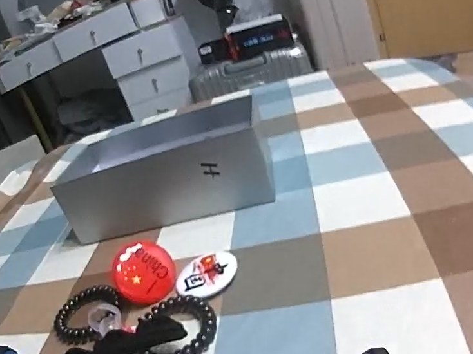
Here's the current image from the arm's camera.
To fit around the white round badge @ [207, 277], the fingers should spread 4.1 cm.
The white round badge @ [207, 277] is at a depth of 24.7 cm.
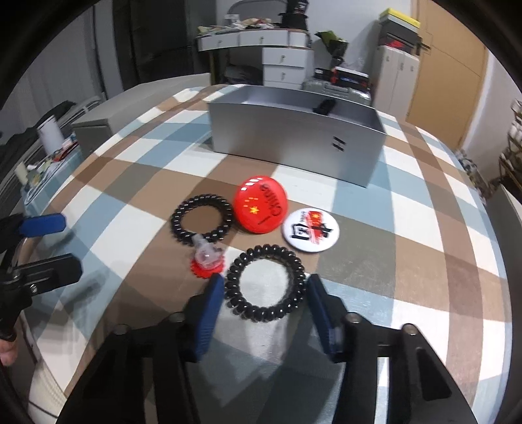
To fit around the red round badge @ [260, 201], the fingers should spread 4.2 cm.
The red round badge @ [260, 201] is at a depth of 14.4 cm.
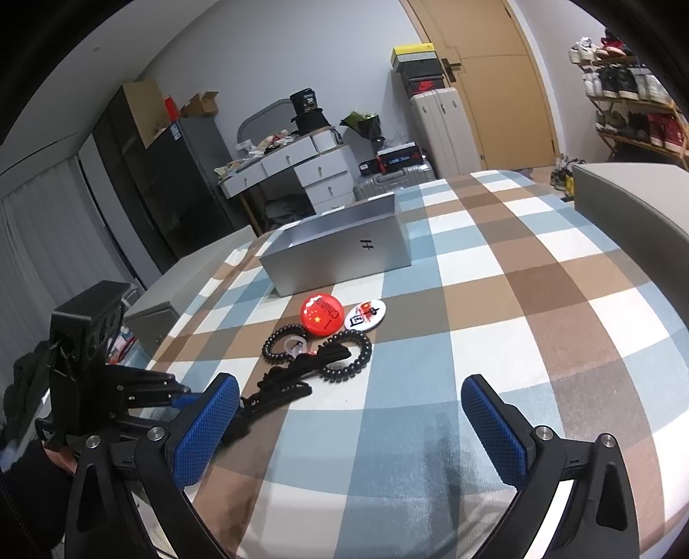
The grey box @ [362, 239] is at a depth of 28.8 cm.
